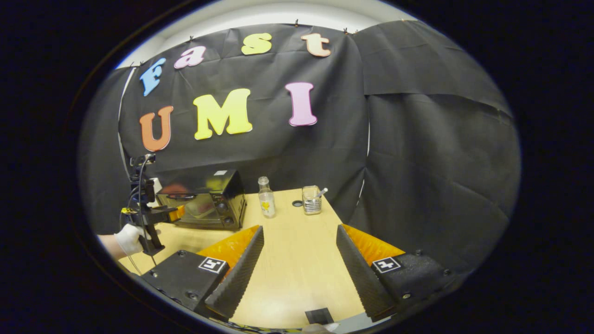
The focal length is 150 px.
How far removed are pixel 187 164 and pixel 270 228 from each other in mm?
640

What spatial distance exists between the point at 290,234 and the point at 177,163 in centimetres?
78.6

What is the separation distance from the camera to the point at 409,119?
1.714ft

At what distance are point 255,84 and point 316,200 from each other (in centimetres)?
73.6

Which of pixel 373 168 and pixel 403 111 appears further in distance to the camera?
pixel 373 168

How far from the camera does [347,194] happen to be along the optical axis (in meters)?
0.993

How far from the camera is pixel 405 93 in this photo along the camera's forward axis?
0.475m

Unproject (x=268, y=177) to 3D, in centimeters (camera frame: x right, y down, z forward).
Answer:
(-16.7, 4.5, 83.3)

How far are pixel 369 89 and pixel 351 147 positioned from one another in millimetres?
451

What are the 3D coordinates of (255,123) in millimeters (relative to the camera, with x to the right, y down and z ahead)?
(-221, -287, 722)

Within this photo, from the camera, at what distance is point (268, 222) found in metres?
0.534

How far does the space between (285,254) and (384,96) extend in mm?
952

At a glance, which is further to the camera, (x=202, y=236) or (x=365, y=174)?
(x=365, y=174)

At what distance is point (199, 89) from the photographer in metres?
0.571

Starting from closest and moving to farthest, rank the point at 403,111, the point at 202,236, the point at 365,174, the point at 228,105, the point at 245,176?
the point at 202,236, the point at 403,111, the point at 228,105, the point at 245,176, the point at 365,174

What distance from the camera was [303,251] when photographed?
0.392 metres

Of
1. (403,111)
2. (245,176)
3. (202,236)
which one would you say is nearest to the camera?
(202,236)

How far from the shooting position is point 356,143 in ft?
2.866

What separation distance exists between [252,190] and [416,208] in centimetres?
93.5

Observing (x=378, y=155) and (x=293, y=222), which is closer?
(x=293, y=222)

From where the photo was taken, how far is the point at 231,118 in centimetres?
68.6

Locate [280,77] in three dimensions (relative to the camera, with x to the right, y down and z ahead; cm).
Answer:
(-9.9, -59.1, 66.5)

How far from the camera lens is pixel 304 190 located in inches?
24.53
